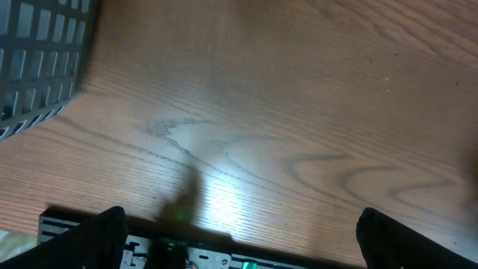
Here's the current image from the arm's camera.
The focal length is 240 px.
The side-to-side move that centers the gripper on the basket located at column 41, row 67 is 189 millimetres to the left.
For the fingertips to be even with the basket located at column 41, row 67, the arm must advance 162 millimetres.
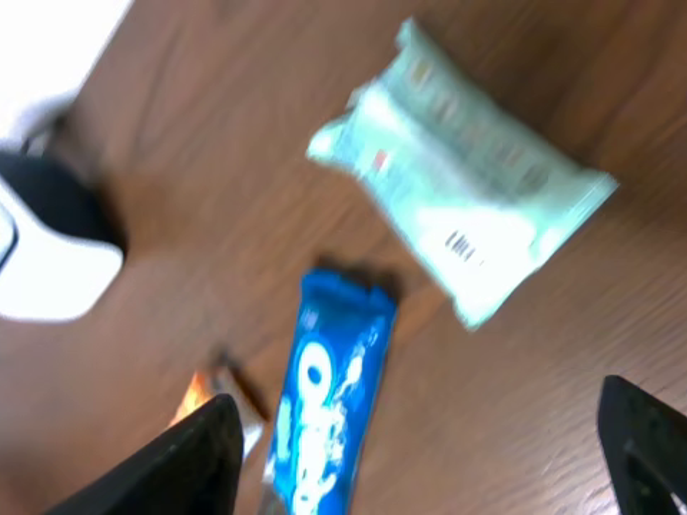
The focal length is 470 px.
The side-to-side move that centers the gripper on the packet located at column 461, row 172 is 24 millimetres to the right.
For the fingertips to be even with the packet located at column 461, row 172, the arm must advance 136 millimetres.
